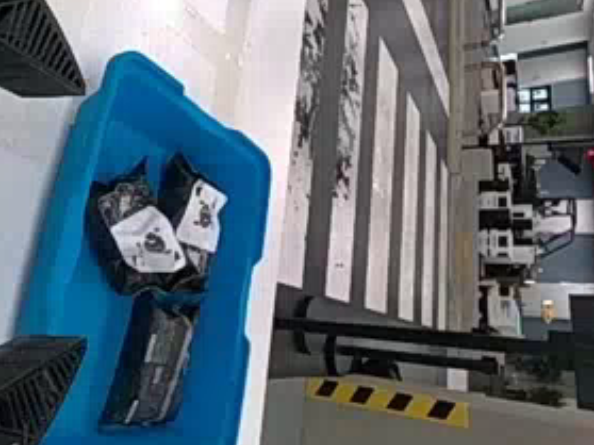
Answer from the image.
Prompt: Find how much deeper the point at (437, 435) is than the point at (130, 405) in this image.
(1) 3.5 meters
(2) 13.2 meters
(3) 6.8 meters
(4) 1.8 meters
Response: (4)

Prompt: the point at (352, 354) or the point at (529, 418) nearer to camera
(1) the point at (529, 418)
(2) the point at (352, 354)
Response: (1)

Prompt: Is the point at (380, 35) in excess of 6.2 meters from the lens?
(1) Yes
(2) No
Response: (2)

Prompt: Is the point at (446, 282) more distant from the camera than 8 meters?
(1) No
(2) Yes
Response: (1)

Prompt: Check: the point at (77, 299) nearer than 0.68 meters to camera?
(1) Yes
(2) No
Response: (1)

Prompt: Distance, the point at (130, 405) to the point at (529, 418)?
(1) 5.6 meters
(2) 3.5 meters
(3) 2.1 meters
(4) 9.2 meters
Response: (3)

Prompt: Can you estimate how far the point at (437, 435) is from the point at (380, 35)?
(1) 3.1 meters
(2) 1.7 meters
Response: (1)

